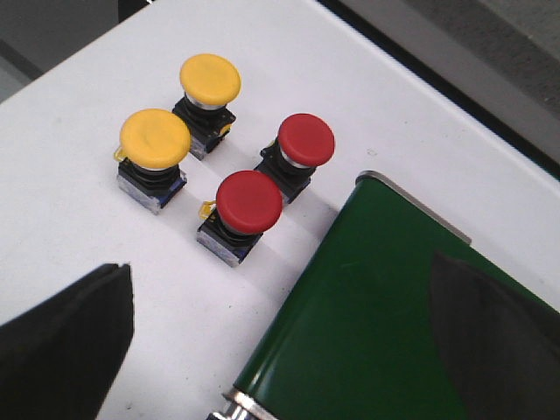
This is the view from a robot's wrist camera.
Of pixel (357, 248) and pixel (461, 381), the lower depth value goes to pixel (461, 381).
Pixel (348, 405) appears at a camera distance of 8.5 inches.
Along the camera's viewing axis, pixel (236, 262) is 11.1 inches out.
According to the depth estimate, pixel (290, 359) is 8.6 inches from the camera.
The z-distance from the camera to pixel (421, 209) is 11.0 inches.
